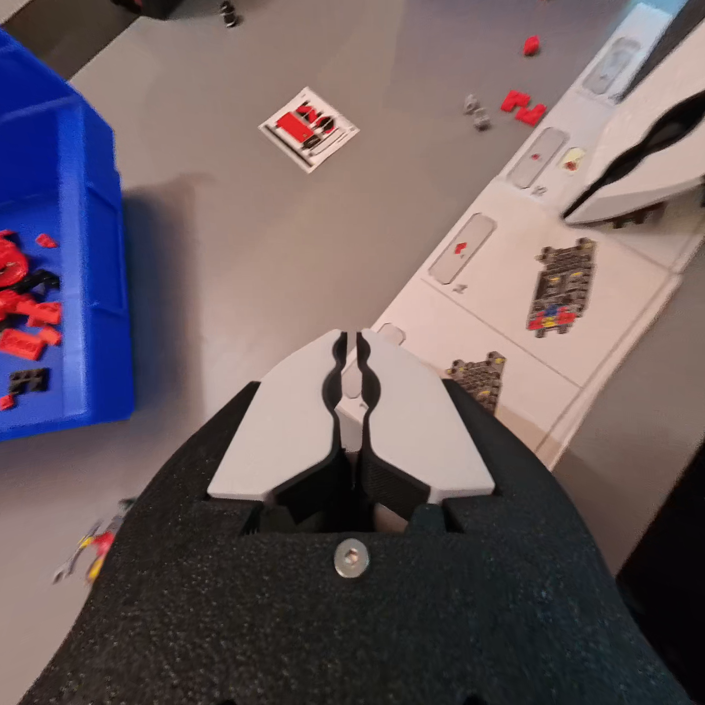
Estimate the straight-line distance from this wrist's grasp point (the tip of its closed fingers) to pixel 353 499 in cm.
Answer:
9.9

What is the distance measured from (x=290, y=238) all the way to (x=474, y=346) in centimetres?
14.9

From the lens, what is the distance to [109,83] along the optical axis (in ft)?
0.889

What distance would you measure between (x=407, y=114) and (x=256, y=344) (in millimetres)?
213

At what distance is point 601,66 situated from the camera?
0.220 m

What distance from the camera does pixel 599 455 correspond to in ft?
0.545

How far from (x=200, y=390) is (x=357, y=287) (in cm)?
12.7

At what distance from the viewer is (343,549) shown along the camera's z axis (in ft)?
0.169

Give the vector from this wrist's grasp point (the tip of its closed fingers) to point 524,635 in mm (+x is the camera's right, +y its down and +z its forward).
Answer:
(24, 48, -103)

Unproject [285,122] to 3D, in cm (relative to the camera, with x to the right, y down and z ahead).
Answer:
(-5.4, -18.7, 24.1)

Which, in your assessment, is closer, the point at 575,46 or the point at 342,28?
the point at 575,46

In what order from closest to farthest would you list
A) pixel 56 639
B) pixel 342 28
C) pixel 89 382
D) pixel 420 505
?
pixel 420 505, pixel 89 382, pixel 56 639, pixel 342 28

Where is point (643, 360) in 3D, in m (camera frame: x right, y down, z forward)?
(0.172, 0.004, 0.175)

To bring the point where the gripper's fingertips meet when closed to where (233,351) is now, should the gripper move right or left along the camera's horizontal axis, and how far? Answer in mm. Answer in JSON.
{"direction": "left", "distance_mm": 81}

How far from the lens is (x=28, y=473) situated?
0.195 meters

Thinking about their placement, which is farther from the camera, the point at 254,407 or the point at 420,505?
the point at 254,407

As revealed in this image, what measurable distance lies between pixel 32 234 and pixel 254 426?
286mm

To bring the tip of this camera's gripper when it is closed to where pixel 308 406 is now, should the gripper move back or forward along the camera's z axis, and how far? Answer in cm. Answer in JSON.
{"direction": "back", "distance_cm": 5.8}

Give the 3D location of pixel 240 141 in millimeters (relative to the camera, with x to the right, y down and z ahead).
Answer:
(-91, -172, 241)

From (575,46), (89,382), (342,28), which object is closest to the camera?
(89,382)

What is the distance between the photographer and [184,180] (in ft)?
0.782

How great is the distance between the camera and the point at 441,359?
0.612ft

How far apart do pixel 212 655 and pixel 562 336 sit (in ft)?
0.692

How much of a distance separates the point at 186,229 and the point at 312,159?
11.1cm

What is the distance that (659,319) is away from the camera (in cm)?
17.9

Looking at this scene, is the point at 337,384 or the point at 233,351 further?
the point at 233,351

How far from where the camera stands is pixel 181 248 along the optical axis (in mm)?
225
